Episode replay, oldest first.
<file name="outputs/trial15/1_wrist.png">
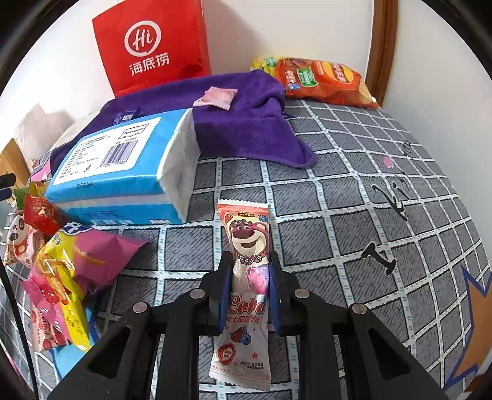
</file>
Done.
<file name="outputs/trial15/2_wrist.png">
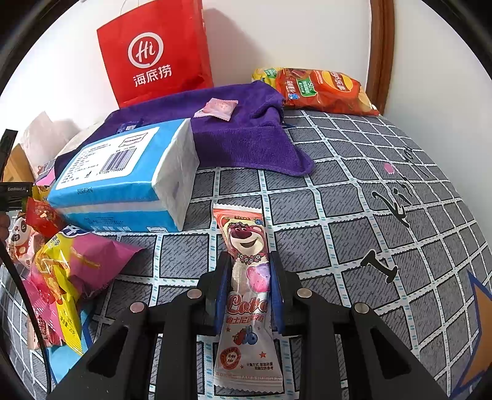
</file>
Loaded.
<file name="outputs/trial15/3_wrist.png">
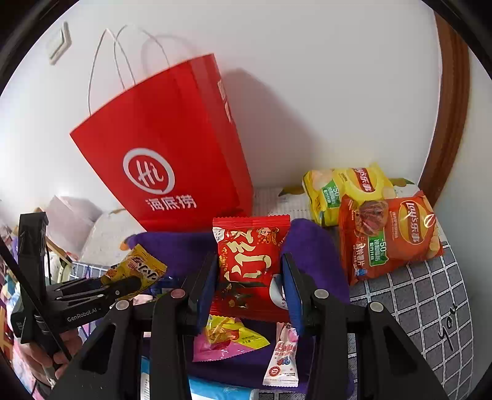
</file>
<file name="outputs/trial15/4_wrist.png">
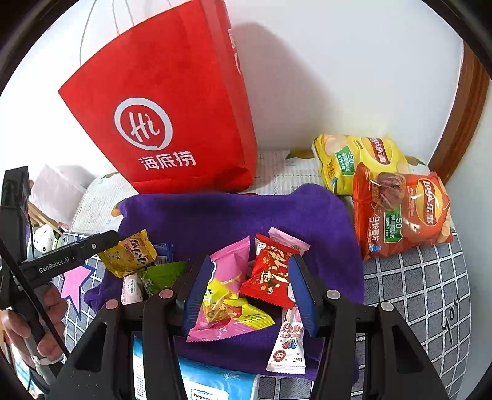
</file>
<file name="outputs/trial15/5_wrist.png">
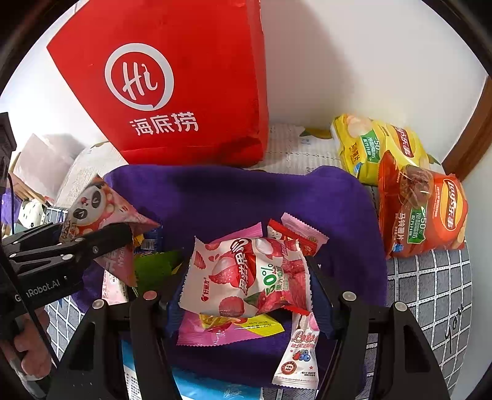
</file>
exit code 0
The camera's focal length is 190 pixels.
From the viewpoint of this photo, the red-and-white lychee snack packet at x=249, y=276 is 10.2 cm away.
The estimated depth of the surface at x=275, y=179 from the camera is 20.1 cm.
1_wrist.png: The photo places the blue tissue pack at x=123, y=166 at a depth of 10.3 cm.
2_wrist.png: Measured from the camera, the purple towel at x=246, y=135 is 17.0 cm away.
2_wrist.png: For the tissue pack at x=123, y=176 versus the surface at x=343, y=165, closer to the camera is the tissue pack at x=123, y=176.
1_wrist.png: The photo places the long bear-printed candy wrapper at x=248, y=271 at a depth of 10.4 cm.
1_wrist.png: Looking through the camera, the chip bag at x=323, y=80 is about 25.1 cm away.
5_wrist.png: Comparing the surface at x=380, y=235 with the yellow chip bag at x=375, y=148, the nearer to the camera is the surface at x=380, y=235.
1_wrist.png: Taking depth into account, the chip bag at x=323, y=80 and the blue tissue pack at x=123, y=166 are 32.0 cm apart.
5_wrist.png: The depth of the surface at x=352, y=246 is 16.4 cm.
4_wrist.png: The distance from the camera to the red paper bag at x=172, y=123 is 18.3 cm.
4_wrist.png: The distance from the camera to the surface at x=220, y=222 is 26.0 cm.
